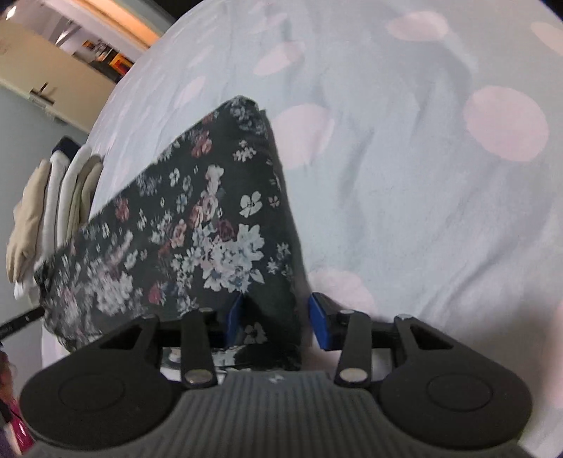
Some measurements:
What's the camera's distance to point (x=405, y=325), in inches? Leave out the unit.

3.2

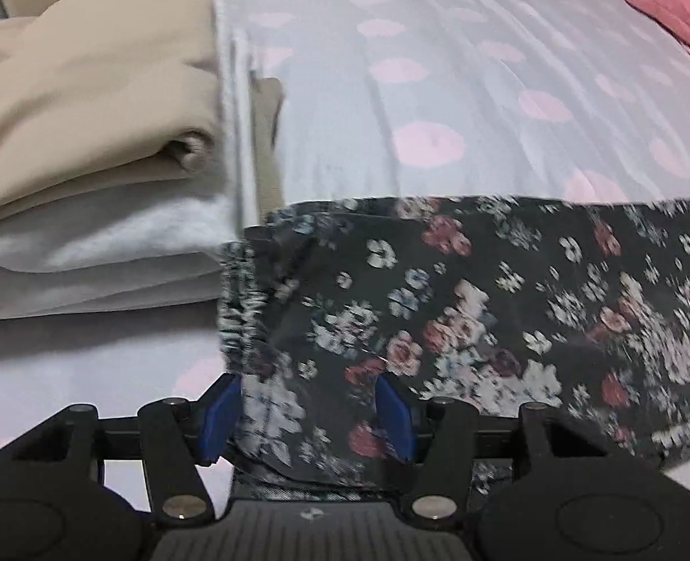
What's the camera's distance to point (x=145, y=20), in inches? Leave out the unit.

8.5

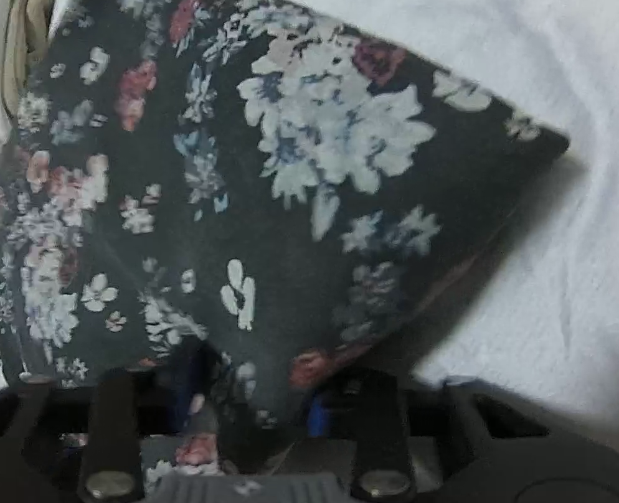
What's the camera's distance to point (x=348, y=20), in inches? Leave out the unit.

6.0

